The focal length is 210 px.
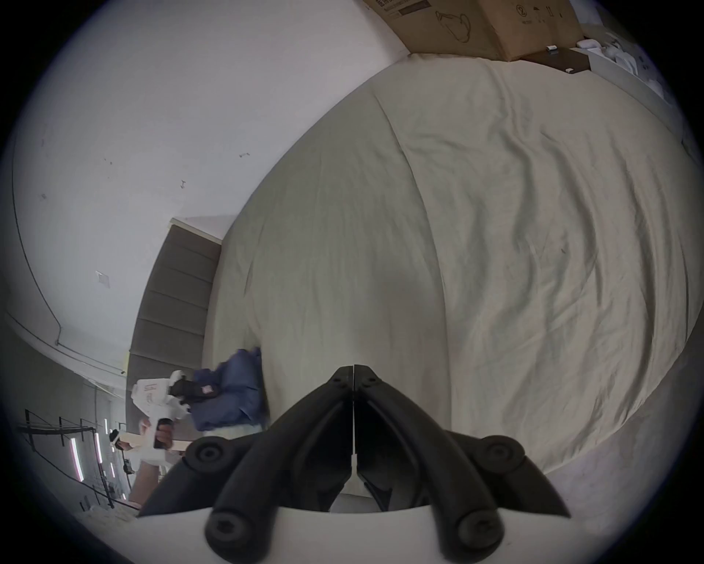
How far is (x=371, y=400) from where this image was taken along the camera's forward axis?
0.239ft

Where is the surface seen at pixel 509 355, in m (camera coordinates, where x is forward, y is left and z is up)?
(0.142, -0.138, -0.064)

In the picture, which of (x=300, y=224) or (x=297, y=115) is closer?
(x=300, y=224)

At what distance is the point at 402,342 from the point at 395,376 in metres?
0.04

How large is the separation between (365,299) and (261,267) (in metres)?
0.37

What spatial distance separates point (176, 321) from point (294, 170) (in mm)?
847

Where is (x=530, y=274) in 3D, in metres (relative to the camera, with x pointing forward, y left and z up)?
(0.149, -0.167, 0.008)

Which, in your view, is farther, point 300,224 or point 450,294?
point 300,224

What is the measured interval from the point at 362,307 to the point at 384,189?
0.628 feet

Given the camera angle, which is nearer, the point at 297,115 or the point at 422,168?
the point at 422,168

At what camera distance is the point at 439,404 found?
0.17 meters

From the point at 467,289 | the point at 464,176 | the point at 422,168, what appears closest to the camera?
the point at 467,289

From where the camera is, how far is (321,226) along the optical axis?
0.39 meters

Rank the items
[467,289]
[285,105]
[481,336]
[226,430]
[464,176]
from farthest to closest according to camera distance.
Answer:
[285,105]
[226,430]
[464,176]
[467,289]
[481,336]

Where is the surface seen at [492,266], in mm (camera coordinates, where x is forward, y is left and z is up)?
(176, -139, 15)

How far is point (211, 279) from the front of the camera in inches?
39.09

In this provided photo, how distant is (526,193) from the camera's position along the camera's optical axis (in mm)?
165

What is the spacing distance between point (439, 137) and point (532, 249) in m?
0.24

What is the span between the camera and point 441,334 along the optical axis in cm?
19.0

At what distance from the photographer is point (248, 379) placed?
0.34m

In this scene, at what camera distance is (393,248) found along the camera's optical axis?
0.866 ft

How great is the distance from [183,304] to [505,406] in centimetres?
117.2

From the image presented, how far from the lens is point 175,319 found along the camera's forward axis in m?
0.74
